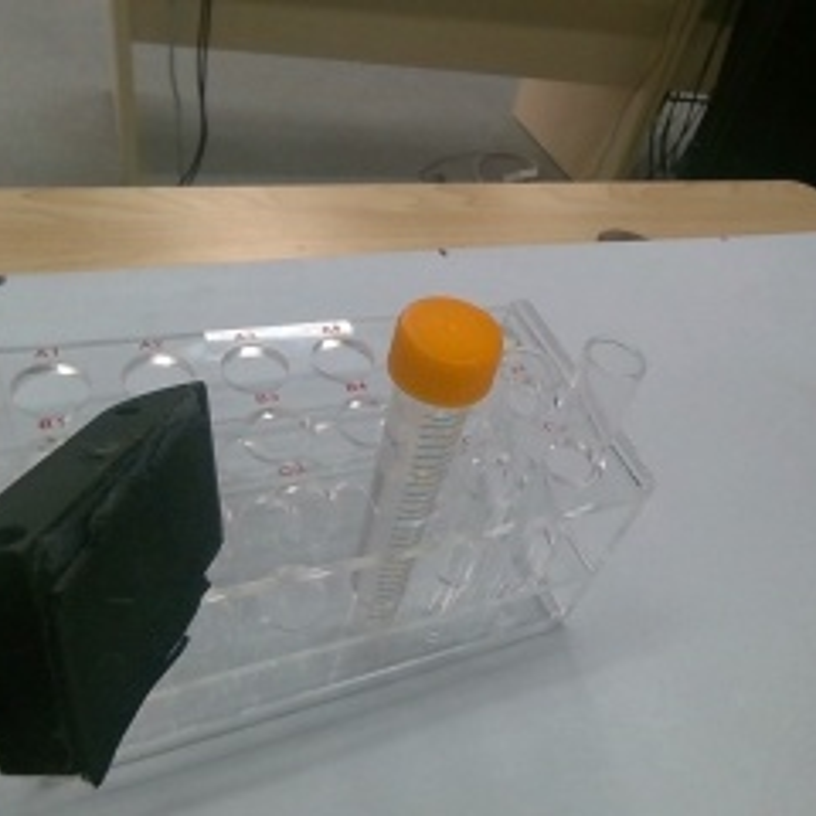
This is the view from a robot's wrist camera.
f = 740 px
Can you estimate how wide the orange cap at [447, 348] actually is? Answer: Side to side, the width of the orange cap at [447, 348] is about 20 millimeters.
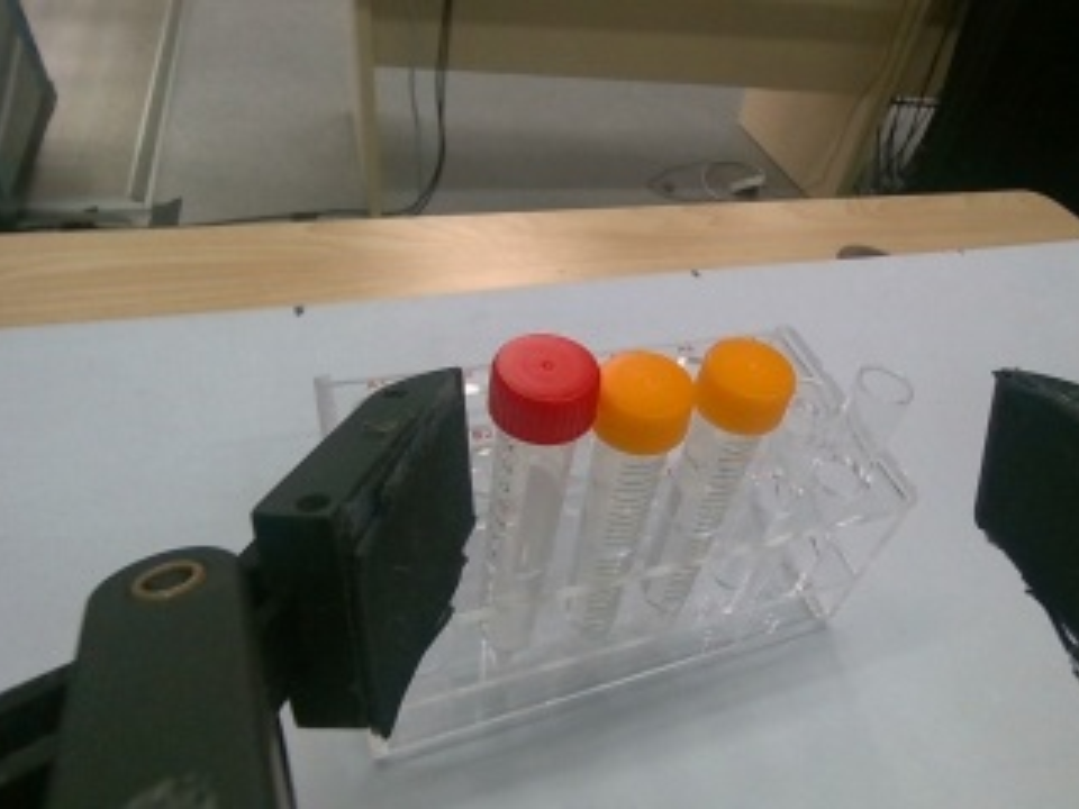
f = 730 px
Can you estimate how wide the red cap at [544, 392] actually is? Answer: Side to side, the width of the red cap at [544, 392] is about 20 millimeters.
